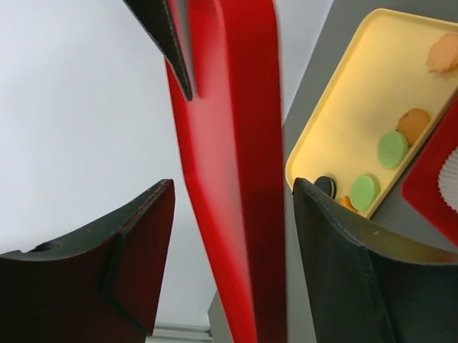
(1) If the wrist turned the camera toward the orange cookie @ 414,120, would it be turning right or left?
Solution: right
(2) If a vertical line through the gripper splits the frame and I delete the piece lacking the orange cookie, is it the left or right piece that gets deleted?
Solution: left
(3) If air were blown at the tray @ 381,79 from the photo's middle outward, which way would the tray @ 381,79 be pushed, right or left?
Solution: right
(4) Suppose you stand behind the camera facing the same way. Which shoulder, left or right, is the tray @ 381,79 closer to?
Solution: right
